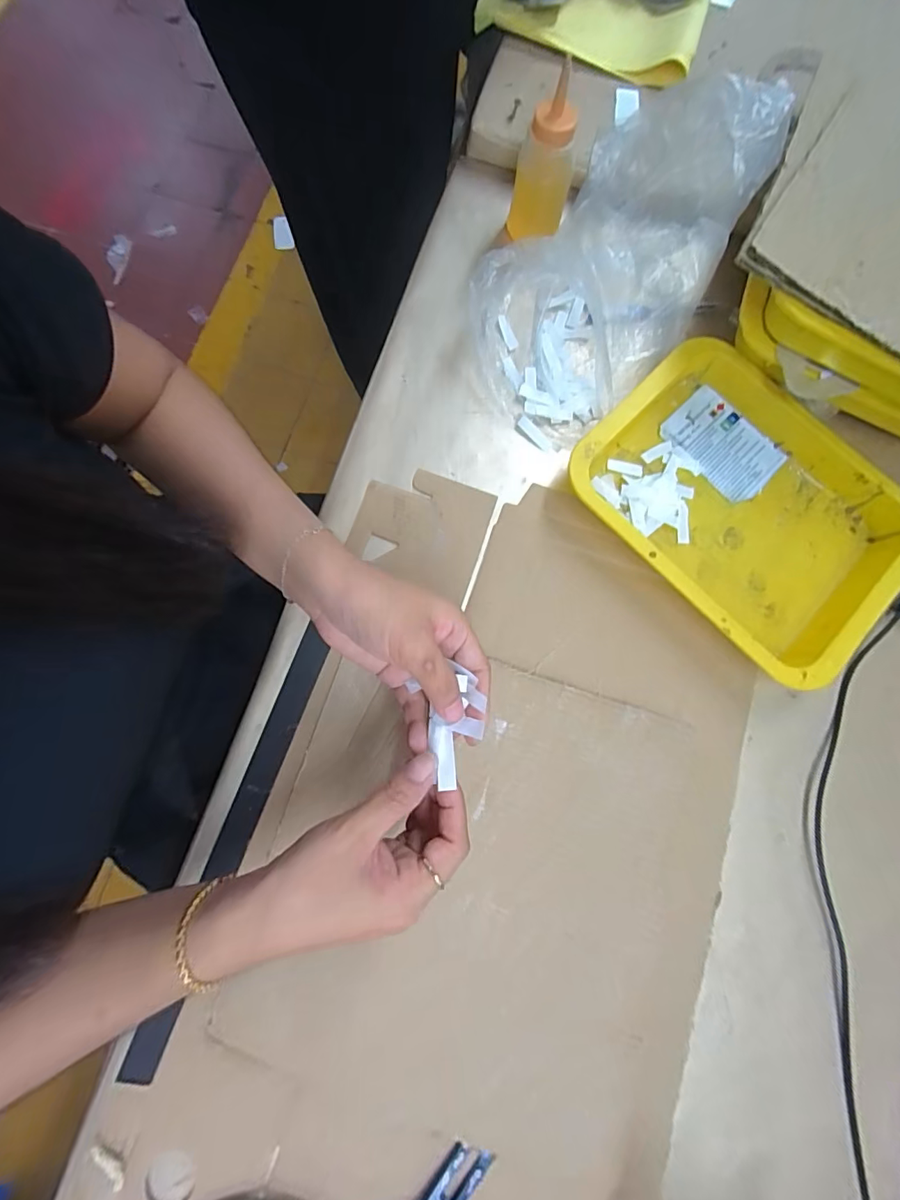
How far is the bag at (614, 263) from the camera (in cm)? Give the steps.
Opposite edges: (790, 89), (490, 395)
Physical size ≈ 35.8 cm
Size in pixels = √((790 - 490)² + (395 - 89)²) = 429 px
Focal length ≈ 500 px
Distance from the camera = focal length · physical size / size in pixels = 500 · 35.8 / 429 = 41.7 cm
